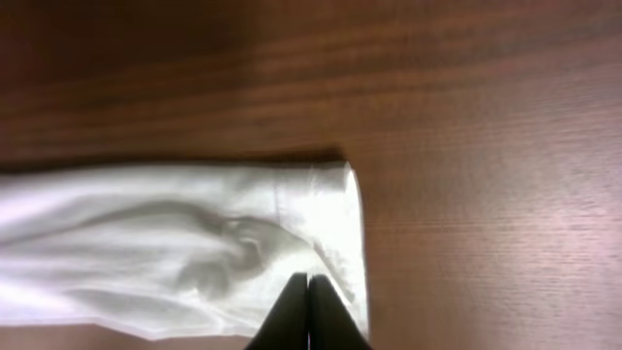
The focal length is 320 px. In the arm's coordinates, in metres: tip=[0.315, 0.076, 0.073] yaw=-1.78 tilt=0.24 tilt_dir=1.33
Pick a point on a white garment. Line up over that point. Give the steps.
White garment: pixel (154, 252)
Going straight down, the gripper lands at: (344, 180)
Gap right in the picture ≈ -0.126 m
Gap up in the picture ≈ -0.066 m
Picture right, in the arm's axes = (cos(yaw), sin(yaw)) = (cos(-1.78), sin(-1.78)) = (-0.208, -0.978)
Picture up, in the arm's axes = (-sin(yaw), cos(yaw)) = (0.978, -0.208)
Move = gap right * picture right + gap up * picture up = -0.126 * (-0.208, -0.978) + (-0.066) * (0.978, -0.208) = (-0.038, 0.137) m
Target = tip + move = (0.315, 0.076) + (-0.038, 0.137) = (0.277, 0.213) m
Length of the move = sqrt((-0.038)^2 + 0.137^2) = 0.142 m
Lined up before moving (within 0.02 m)? 0.142 >= 0.02, so no
